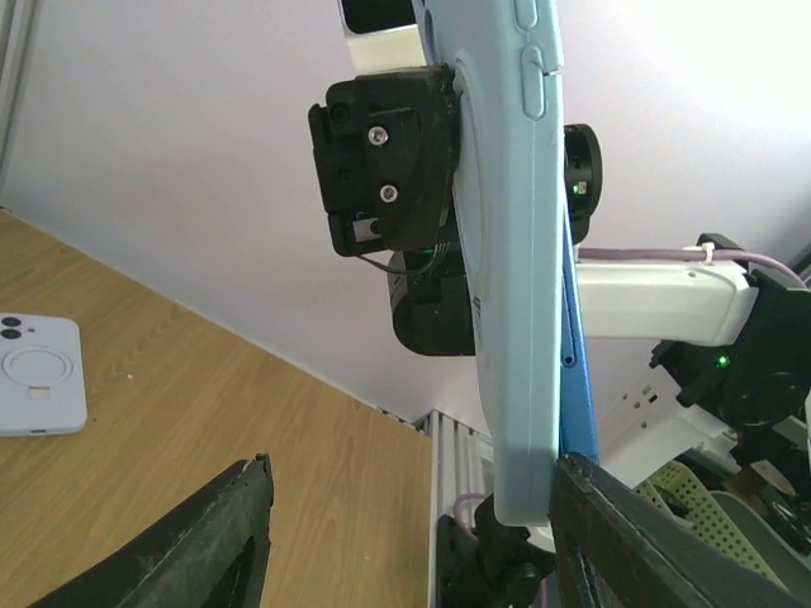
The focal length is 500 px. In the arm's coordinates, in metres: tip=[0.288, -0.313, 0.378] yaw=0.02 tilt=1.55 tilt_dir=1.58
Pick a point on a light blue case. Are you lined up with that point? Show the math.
Light blue case: pixel (499, 44)
Spot straight below the gripper: below the image
Offset right in the image ≈ -0.024 m
Offset up in the image ≈ 0.027 m
Image right, in the arm's axes = (cos(yaw), sin(yaw)) = (cos(0.02), sin(0.02)) = (1.000, 0.020)
Image up, in the arm's axes = (-sin(yaw), cos(yaw)) = (-0.020, 1.000)
Move = offset right × image right + offset up × image up = -0.024 × (1.000, 0.020) + 0.027 × (-0.020, 1.000) = (-0.025, 0.027) m
Goal = tip + move = (0.288, -0.313) + (-0.025, 0.027) = (0.263, -0.286) m
Distance to move = √((-0.025)² + 0.027²) = 0.037 m
Lined up (within 0.02 m)? 0.037 ≥ 0.02, so no
